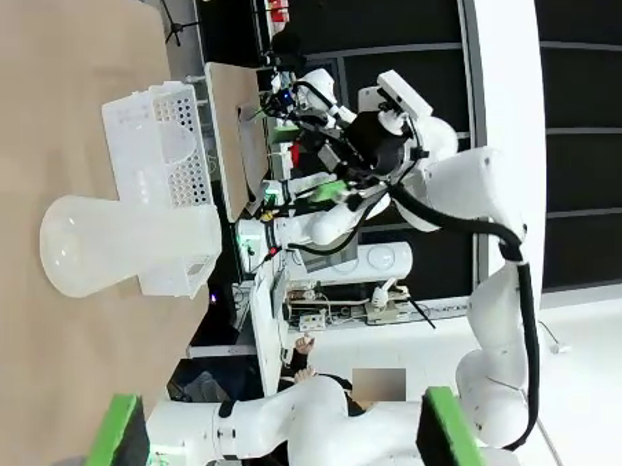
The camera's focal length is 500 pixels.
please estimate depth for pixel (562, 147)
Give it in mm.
4381 mm
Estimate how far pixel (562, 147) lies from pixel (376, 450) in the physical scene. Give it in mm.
4446 mm
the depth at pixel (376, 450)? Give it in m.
0.794 m
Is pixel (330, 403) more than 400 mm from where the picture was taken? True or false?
true
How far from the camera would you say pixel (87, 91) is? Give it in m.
0.547 m
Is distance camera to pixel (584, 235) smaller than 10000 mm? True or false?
true
